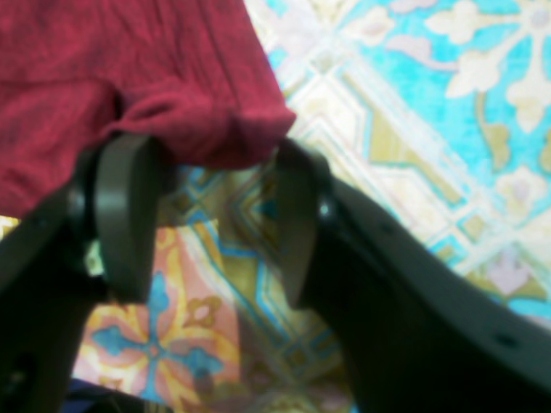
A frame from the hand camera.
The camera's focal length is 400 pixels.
Q: In terms of distance from the camera, by what margin does the point at (x=497, y=185) exceed the point at (x=335, y=237)? A rough figure will do.
A: Estimated 5 centimeters.
Q: depth from camera for the point at (x=430, y=133)
A rough figure will do.
A: 14 centimeters.
Q: How far is the point at (x=430, y=133) to the point at (x=335, y=237)? A rough figure will do.
A: It's about 8 centimeters.
Q: State how much farther from the camera the point at (x=467, y=67) is than the point at (x=27, y=293). A rough figure will do.
A: Close to 7 centimeters.
Q: What's the distance between the point at (x=27, y=293) and the point at (x=467, y=67)? A rough figure will do.
A: About 14 centimeters.
Q: Has the point at (x=46, y=348) got more than 15 centimeters of space between it and the camera? True or false?
A: False
